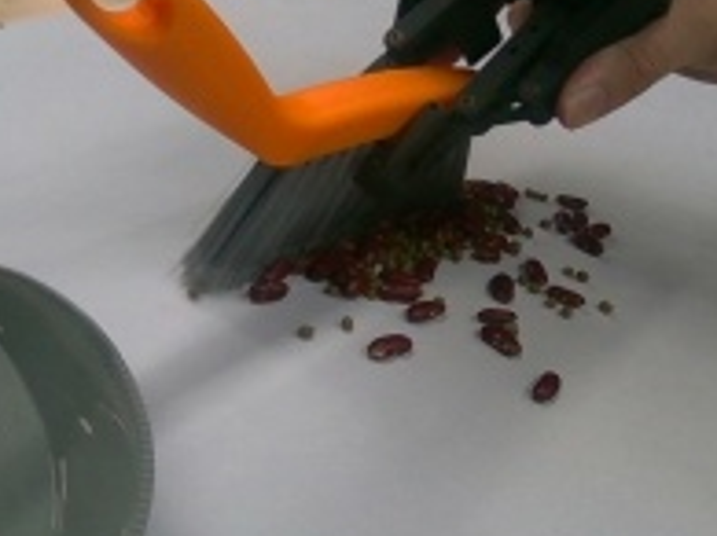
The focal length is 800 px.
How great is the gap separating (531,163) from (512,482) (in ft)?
0.754

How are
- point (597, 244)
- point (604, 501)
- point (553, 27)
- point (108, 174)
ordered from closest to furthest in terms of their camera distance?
point (604, 501)
point (553, 27)
point (108, 174)
point (597, 244)

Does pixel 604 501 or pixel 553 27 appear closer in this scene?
pixel 604 501

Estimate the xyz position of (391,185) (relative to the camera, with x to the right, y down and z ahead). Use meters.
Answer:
(0.011, -0.030, 0.294)

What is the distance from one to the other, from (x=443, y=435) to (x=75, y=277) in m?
0.139

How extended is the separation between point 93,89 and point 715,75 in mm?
286

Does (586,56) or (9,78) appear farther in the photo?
(9,78)

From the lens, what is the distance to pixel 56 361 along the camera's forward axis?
0.727 feet

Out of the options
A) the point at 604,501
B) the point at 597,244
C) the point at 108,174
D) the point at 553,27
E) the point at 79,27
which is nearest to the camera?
the point at 604,501

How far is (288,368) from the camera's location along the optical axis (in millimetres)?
265

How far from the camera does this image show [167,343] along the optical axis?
0.262 metres

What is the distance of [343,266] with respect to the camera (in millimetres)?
316

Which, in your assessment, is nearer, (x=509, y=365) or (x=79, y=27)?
(x=509, y=365)

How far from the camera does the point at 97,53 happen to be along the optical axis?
438mm

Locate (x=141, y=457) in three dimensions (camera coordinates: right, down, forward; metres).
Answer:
(-0.051, 0.044, 0.183)

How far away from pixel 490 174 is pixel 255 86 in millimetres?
210

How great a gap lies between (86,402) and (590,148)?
0.346 m

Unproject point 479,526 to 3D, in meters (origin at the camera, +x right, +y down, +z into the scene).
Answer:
(0.034, 0.074, 0.230)

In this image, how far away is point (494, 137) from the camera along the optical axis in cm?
45.5

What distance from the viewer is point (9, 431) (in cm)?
21.6

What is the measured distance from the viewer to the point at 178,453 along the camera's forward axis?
0.227m

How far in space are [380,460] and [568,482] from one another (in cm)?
5.9

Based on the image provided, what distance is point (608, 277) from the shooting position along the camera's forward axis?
1.171 ft
